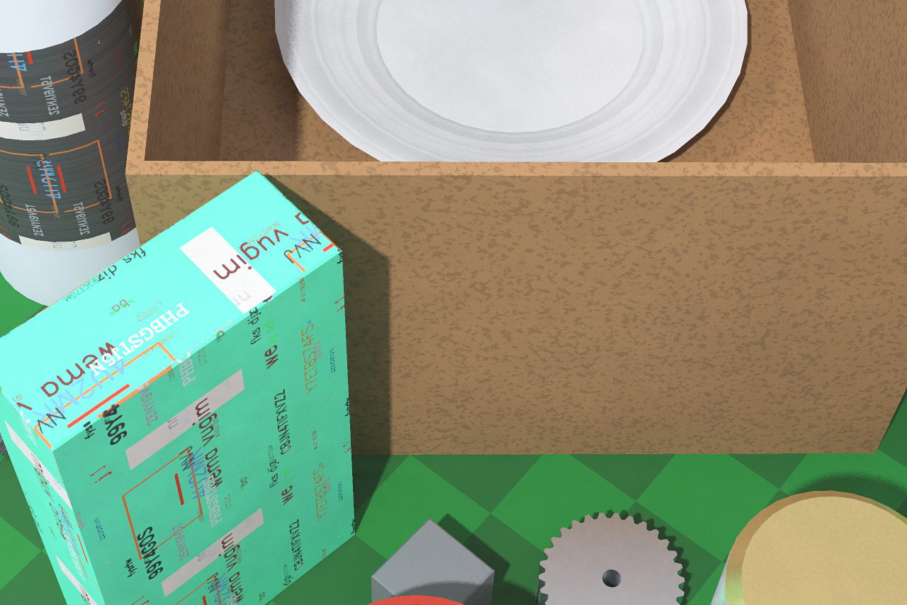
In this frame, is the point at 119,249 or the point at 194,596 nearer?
the point at 194,596

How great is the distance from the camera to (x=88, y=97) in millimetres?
582

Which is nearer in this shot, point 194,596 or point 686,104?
point 194,596

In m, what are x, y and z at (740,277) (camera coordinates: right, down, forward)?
(0.092, -0.008, 0.552)

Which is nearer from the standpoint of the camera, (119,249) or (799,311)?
(799,311)

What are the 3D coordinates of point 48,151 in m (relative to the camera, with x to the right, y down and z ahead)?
(-0.140, -0.052, 0.596)

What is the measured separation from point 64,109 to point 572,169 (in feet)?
0.602

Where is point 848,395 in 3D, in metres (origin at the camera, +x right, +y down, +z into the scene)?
(0.141, 0.033, 0.616)

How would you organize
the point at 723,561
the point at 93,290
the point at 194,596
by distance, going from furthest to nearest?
the point at 723,561, the point at 194,596, the point at 93,290

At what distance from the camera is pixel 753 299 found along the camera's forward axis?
0.563 m

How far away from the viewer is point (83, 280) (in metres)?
0.662

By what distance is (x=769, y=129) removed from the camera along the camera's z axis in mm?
735

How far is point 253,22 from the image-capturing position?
0.761m

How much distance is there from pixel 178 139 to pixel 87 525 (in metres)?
0.156

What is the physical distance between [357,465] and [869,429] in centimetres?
19.0

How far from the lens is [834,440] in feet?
2.109

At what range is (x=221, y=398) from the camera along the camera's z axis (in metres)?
0.486

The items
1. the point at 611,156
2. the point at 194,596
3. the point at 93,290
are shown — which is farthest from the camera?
the point at 611,156

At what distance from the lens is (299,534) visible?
590 mm

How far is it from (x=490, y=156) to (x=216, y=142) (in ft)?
0.370

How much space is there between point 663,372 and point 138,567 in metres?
0.194

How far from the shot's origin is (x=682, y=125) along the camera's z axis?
713 mm

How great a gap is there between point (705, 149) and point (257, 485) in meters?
0.279
